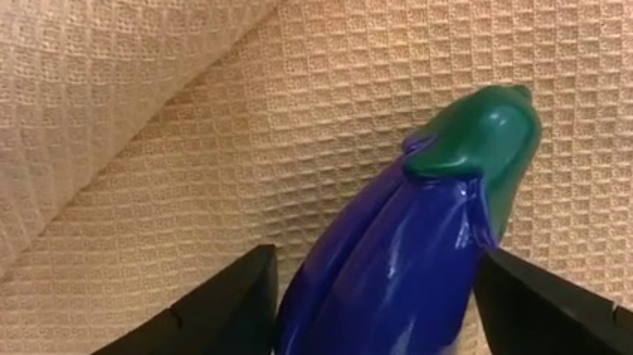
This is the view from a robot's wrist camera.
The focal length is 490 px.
How far away does the eggplant located at (x=397, y=288) sit from the point where this was shot? Roughly is fine. Write numbers in words. eight centimetres
How far away does the surface at (x=463, y=167) sit from the point where this was shot? Roughly is fine. Write numbers in words. eight centimetres
How far away does the surface at (x=493, y=117) sit from the point where this was shot? Roughly is fine. Write numbers in words. nine centimetres
How far away does the surface at (x=454, y=90) sit from the point where this was shot? Roughly is fine. Write numbers in words. ten centimetres
How far away does the surface at (x=611, y=215) sit from the point where this was shot? Roughly is fine. Write numbers in words. eleven centimetres
